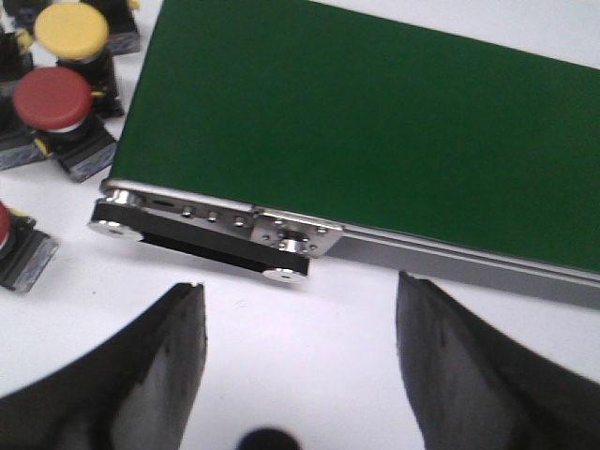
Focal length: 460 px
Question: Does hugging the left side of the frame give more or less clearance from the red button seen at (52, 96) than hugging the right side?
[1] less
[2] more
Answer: [1]

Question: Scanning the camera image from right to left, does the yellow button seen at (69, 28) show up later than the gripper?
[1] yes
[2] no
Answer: [1]

